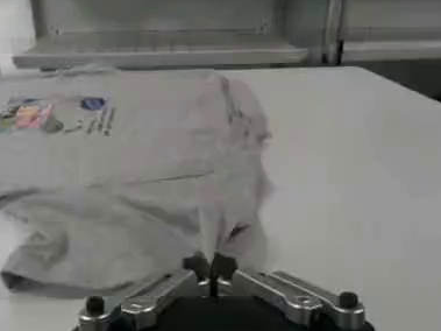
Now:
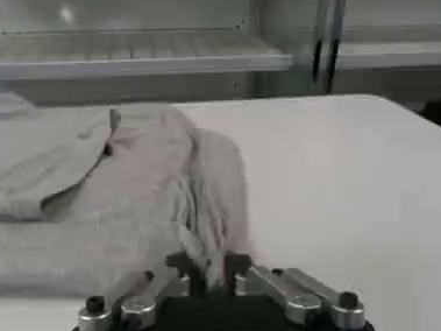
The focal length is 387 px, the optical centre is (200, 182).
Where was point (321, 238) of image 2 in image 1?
[292, 115]
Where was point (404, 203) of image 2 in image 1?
[346, 106]
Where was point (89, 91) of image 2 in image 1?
hidden
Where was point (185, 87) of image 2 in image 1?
hidden
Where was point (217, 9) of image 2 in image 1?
[243, 13]
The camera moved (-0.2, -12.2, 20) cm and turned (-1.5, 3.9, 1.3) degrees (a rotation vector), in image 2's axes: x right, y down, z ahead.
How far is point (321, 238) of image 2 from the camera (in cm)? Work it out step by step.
In image 1: (292, 115)
Lens distortion: small
Corrected for the turn = (292, 115) rotated by (1.5, -3.9, -1.3) degrees = (263, 104)
Disparity in y = 104 − 238 = -134 px
Pixels from centre = 104 − 182 = -78 px
Depth = (focal length × move down − pixels from centre × move ahead) / disparity = (387 × (-12.2) − (-78) × 20) / (-134) = (-4721.4 − (-1560)) / (-134) = -3161.4 / (-134) = 23.6 cm
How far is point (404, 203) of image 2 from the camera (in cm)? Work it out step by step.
In image 1: (346, 106)
Lens distortion: small
Corrected for the turn = (346, 106) rotated by (1.5, -3.9, -1.3) degrees = (316, 94)
Disparity in y = 94 − 203 = -109 px
Pixels from centre = 94 − 182 = -88 px
Depth = (focal length × move down − pixels from centre × move ahead) / disparity = (387 × (-12.2) − (-88) × 20) / (-109) = (-4721.4 − (-1760)) / (-109) = -2961.4 / (-109) = 27.2 cm
